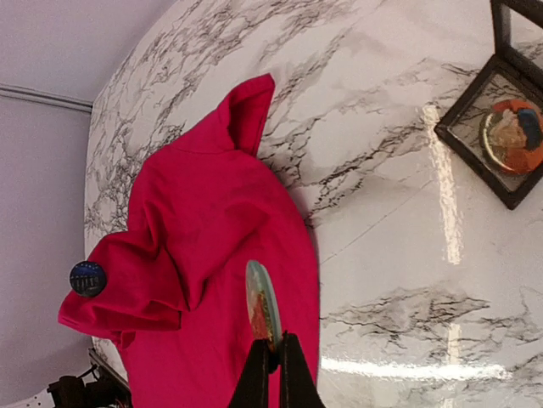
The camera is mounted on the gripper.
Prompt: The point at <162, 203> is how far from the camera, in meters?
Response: 0.34

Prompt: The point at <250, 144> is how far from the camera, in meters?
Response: 0.27

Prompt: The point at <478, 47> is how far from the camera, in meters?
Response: 0.14

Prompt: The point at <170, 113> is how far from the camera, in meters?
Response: 0.38

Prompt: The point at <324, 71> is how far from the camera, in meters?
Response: 0.22

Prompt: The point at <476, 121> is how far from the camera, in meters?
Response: 0.14

